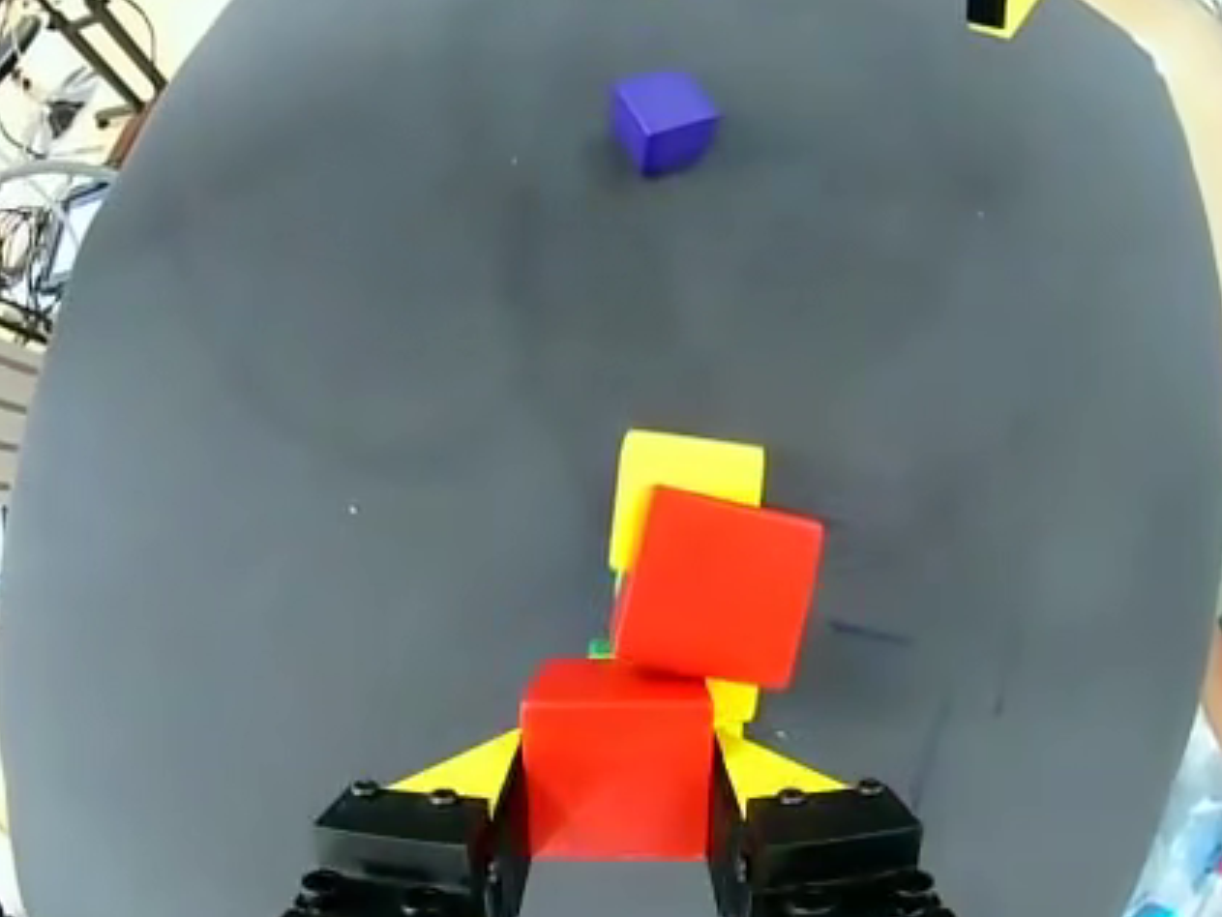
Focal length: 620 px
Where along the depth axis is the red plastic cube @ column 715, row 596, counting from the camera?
9.8 centimeters

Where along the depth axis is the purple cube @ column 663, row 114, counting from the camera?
19.7 centimeters

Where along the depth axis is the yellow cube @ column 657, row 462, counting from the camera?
12.9 centimeters

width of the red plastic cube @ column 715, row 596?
3.0 centimeters

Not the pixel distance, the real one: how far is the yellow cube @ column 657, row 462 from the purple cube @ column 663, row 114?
15.7 centimeters

